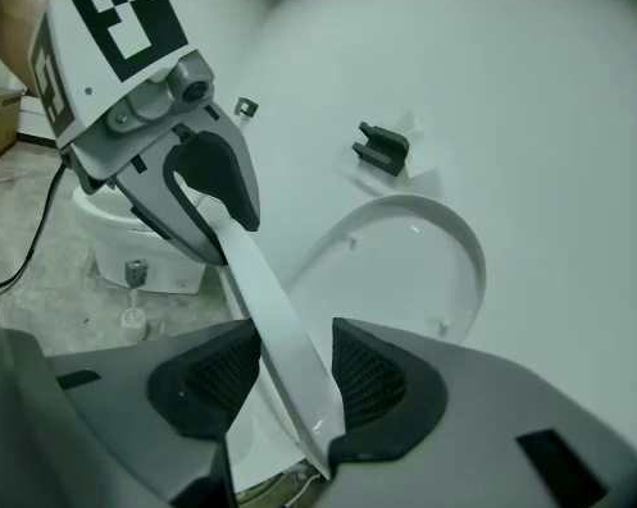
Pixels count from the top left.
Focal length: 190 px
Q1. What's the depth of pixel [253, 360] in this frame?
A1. 0.093 meters.

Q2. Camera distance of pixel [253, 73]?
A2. 1.173 meters.

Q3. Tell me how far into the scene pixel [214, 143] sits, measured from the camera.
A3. 0.123 meters.

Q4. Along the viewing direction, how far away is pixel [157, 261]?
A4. 0.720 meters.

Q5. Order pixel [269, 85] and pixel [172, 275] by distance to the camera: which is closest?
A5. Pixel [172, 275].

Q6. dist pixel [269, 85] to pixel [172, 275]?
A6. 1.358 meters.

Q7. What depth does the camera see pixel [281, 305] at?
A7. 0.107 meters.

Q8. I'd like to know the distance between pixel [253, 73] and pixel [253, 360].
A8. 1.987 meters.

